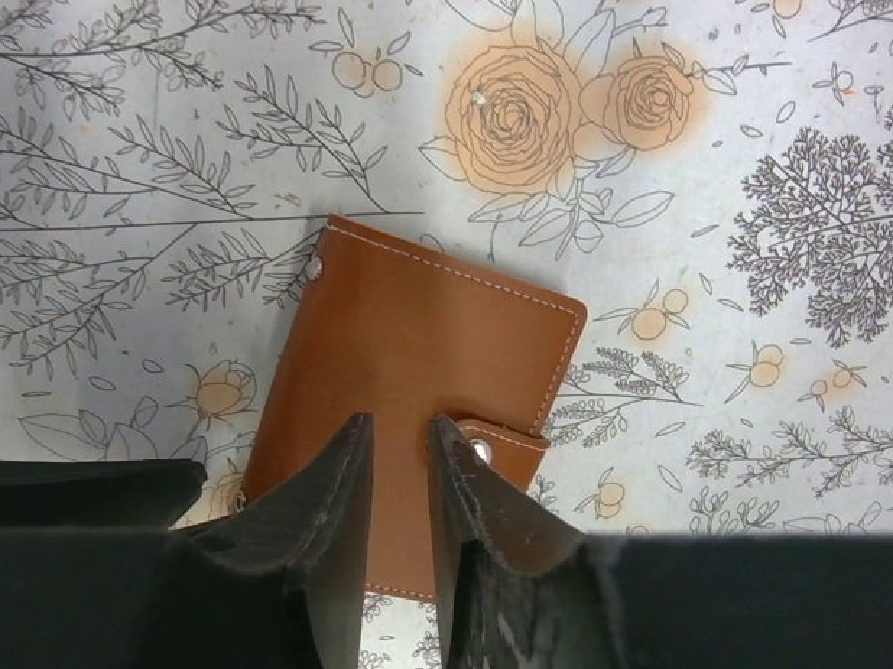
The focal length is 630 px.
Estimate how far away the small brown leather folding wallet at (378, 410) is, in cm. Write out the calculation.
Physical span ~ 8.5 cm
Edges: (277, 375), (537, 467)
Span in the image = sqrt((537 - 277)**2 + (467 - 375)**2) = 276 px
Distance from the camera = focal length * physical span / span in the image = 630 * 8.5 / 276 = 19.4 cm
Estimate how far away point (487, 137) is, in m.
0.179
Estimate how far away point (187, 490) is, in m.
0.187
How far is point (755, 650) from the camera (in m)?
0.030
